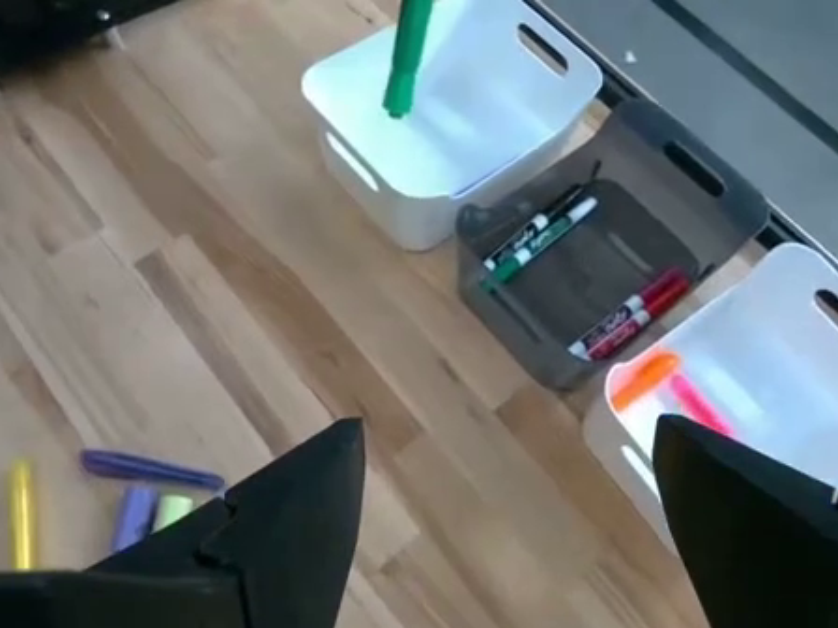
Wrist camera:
### Locate the yellow marker @ 23,470 first; is the green marker @ 526,251 on its left or right side in the image?
Right.

### Which horizontal direction does the green marker @ 526,251 take toward the purple highlighter @ 139,503 in this image, right or left?
Left.

### Would a 480 millimetres advance of the gripper leave its fingertips short of the spot where they're even with the yellow marker @ 23,470? Answer yes or no.
No.

### Looking at the frame, which way is the green marker @ 526,251 from the yellow marker @ 23,470, up or down?
Up.

### Picture-wise, does getting the purple highlighter @ 139,503 to the green marker @ 526,251 require moving it down or up?
Up.

### Does a 200 millimetres forward stroke of the gripper leave the fingertips short of the green marker @ 526,251? Answer yes or no.
Yes.

